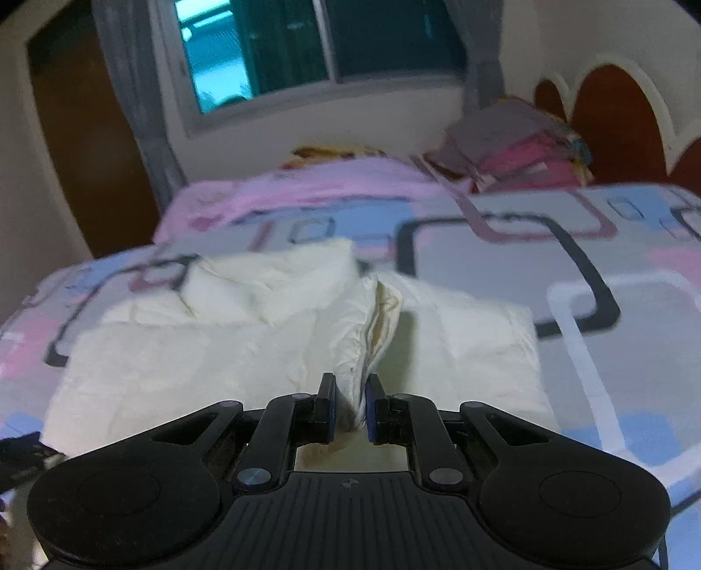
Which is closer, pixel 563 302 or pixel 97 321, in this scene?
pixel 563 302

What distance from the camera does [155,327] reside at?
31.5 cm

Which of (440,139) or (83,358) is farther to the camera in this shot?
(440,139)

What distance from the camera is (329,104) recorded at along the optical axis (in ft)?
4.933

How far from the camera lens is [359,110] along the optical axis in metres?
1.525

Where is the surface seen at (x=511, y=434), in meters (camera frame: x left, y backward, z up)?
(-0.043, -0.074, -0.035)

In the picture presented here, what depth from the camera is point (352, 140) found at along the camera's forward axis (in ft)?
5.306

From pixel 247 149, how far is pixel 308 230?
1.440m

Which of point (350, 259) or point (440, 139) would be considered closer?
point (350, 259)

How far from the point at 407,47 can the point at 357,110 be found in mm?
470

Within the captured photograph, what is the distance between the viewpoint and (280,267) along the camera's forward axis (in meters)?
0.360

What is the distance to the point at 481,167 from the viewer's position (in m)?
1.104

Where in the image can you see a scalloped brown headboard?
[614, 127]

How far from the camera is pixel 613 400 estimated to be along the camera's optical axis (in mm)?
191

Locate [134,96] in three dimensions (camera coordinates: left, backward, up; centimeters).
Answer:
(115.6, -122.3, 111.3)

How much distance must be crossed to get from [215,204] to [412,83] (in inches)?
53.38

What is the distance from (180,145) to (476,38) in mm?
1754

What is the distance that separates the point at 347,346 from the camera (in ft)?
0.484
